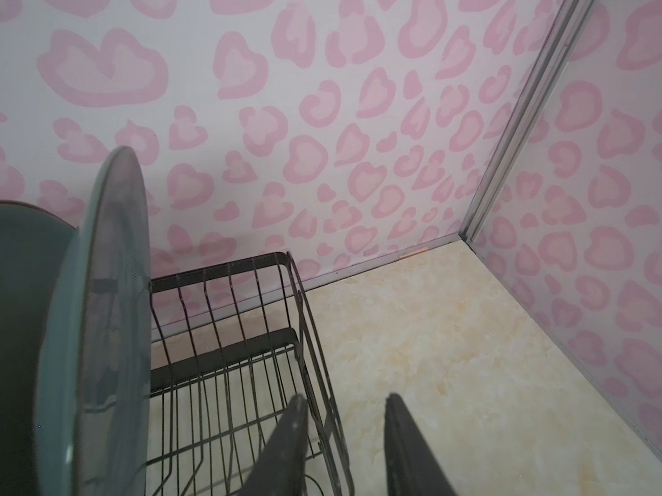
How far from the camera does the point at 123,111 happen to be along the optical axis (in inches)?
12.47

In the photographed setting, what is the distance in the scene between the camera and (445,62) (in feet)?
1.346

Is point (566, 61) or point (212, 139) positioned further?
point (566, 61)

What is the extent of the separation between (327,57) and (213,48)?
0.420 feet

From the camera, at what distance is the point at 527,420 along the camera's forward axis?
0.440m

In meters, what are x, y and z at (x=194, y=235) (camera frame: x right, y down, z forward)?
(-0.202, -0.018, 0.446)

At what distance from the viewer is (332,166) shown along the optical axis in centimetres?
45.7

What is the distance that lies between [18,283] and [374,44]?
391 mm

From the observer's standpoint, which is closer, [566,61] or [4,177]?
[4,177]

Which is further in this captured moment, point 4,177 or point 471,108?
point 471,108

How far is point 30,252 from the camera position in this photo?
173mm

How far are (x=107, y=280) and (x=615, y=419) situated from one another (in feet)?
2.180

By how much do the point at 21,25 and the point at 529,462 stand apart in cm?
72.1

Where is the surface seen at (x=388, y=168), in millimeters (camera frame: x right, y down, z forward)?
(100, -129, 503)

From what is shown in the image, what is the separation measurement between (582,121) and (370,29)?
375mm

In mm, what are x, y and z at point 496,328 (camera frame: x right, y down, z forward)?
(308, 140, 537)

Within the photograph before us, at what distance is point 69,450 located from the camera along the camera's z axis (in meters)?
0.085

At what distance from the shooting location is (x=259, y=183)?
0.429 meters

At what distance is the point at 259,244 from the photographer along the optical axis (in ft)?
1.654

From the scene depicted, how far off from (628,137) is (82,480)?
63.1cm

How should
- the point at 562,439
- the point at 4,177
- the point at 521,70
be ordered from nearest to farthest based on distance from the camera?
the point at 4,177 → the point at 562,439 → the point at 521,70

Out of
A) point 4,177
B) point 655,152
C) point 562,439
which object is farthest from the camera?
point 562,439

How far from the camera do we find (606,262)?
1.542ft
